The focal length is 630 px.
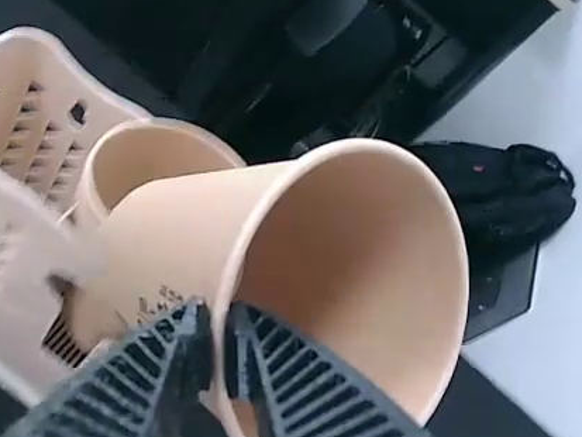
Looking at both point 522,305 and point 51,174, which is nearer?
point 51,174

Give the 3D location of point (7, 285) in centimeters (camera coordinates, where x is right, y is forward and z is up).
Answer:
(-13.0, 29.2, -3.1)

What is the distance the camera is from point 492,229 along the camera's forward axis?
49.88 inches

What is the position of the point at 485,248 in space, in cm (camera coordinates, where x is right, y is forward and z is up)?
(39.7, 130.8, -6.2)

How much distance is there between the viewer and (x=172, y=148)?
0.949 ft

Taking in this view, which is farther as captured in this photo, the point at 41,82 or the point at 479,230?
the point at 479,230

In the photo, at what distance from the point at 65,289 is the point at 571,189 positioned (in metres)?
1.11

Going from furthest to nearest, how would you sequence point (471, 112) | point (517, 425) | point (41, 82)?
1. point (471, 112)
2. point (517, 425)
3. point (41, 82)

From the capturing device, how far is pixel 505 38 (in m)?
1.36

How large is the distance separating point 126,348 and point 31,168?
276 mm

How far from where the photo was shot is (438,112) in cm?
153.7

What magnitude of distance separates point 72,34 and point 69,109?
192mm

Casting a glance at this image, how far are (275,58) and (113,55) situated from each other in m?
0.43

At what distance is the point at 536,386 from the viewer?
1.02m

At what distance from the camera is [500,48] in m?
1.38

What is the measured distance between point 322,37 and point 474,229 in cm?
60.5

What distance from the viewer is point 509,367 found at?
1.10m

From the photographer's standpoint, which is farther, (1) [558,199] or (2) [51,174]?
(1) [558,199]

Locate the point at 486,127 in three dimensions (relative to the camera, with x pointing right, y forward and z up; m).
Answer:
(0.447, 1.459, 0.208)

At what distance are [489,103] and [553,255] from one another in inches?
18.18

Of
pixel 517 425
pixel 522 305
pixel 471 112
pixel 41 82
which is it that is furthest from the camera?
pixel 471 112

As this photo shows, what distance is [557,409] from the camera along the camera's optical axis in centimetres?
96.6

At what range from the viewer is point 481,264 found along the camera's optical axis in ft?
4.41
